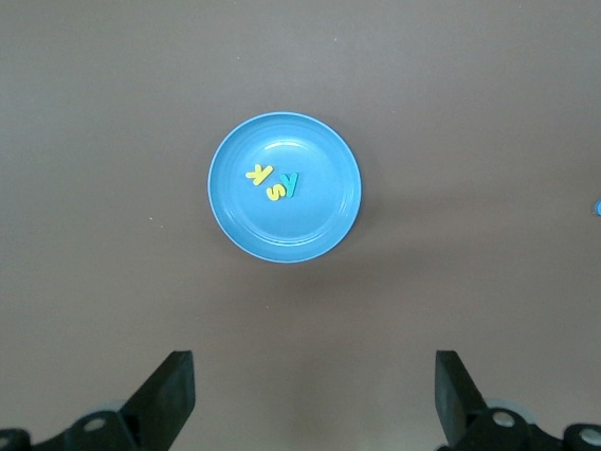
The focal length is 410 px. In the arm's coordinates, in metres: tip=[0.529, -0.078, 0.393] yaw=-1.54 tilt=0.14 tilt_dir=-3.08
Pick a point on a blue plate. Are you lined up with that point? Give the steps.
Blue plate: at (288, 213)
Going straight down, the gripper lands at: (332, 184)
Gap right in the image ~ -0.061 m
Gap up in the image ~ -0.038 m
Image right, in the arm's axes = (cos(yaw), sin(yaw)) = (cos(-1.54), sin(-1.54)) = (0.031, -1.000)
Image up, in the arm's axes = (-sin(yaw), cos(yaw)) = (1.000, 0.031)
Move = gap right * image right + gap up * image up = -0.061 * (0.031, -1.000) + (-0.038) * (1.000, 0.031) = (-0.040, 0.060) m
New position = tip + move = (0.529, -0.078) + (-0.040, 0.060) = (0.489, -0.018) m
Length of the move = sqrt((-0.040)**2 + 0.060**2) = 0.072 m
Lined up (within 0.02 m)? 0.072 >= 0.02, so no
